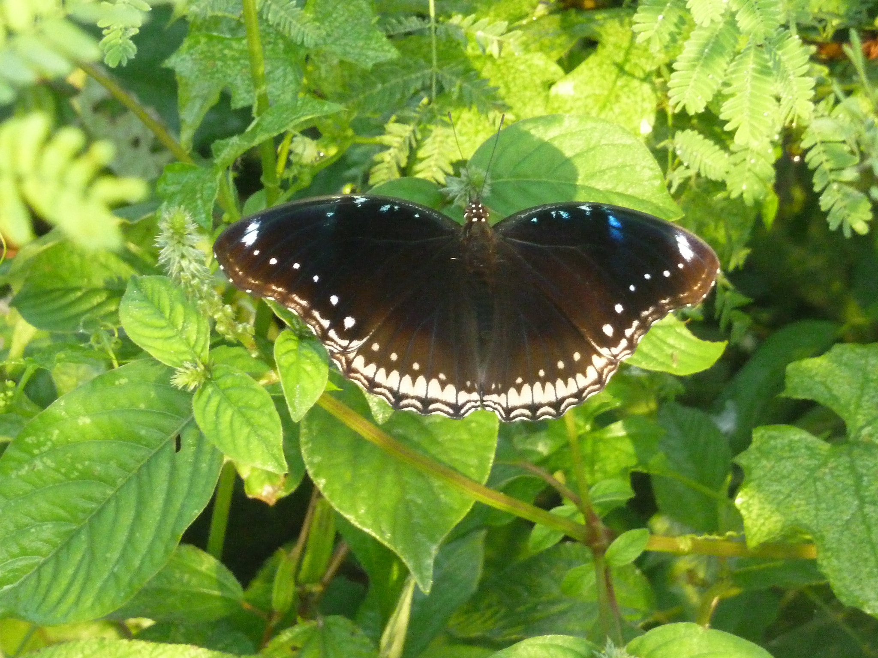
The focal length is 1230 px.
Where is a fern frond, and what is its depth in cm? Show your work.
Position in the image: (835, 172)
Edges: (817, 109), (856, 231)
Apparent span = √((856 − 817)² + (231 − 109)²) = 128 px
Real span ≈ 2.3 cm
Depth = focal length × real span / apparent span = 1230 × 2.3 / 128 = 22.1 cm
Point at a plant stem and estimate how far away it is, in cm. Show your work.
Position in the image: (449, 472)
Edges: (317, 401), (583, 540)
Apparent span = √((583 − 317)² + (540 − 401)²) = 300 px
Real span ≈ 4.8 cm
Depth = focal length × real span / apparent span = 1230 × 4.8 / 300 = 19.7 cm
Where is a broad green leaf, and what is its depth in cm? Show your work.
Position in the image: (398, 482)
Edges: (305, 462), (482, 482)
Apparent span = √((482 − 305)² + (482 − 462)²) = 178 px
Real span ≈ 2.9 cm
Depth = focal length × real span / apparent span = 1230 × 2.9 / 178 = 20.0 cm
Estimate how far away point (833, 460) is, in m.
0.211
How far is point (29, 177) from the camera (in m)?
0.133
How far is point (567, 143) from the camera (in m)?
0.210
